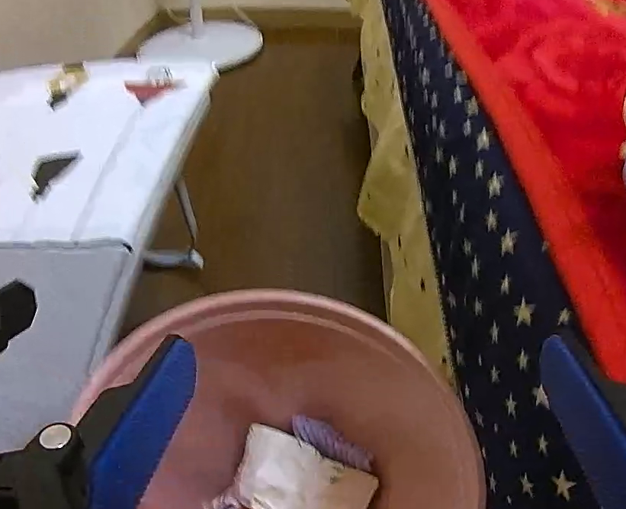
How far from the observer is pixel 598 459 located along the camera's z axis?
7.4cm

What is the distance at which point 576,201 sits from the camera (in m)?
0.199

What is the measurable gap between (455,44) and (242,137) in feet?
2.547

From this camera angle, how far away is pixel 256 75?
1.259 meters

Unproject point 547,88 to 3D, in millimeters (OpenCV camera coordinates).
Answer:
(155, -110, 271)

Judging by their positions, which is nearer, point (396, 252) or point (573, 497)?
point (573, 497)

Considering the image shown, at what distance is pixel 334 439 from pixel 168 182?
27.3 centimetres

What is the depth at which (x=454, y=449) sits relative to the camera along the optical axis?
0.835 feet

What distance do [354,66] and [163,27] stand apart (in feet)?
2.210

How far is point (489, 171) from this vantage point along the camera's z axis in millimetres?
247

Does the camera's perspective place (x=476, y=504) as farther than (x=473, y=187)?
No

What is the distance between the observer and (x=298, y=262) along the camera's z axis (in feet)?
2.691

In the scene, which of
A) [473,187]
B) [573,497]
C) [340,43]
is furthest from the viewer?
[340,43]

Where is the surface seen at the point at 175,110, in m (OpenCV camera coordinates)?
(-0.149, -0.150, 0.468)

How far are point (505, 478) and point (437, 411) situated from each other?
78 millimetres

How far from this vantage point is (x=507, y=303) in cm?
20.9

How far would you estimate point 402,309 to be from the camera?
0.415 meters

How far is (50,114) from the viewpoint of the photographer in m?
0.477

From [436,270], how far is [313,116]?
89.5 centimetres

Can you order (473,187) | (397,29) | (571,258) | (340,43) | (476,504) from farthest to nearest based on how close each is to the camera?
(340,43) > (397,29) > (473,187) > (476,504) > (571,258)

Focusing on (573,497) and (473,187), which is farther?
(473,187)

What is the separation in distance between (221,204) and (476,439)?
2.435ft

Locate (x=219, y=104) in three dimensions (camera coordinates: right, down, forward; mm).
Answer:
(-246, -379, 1149)
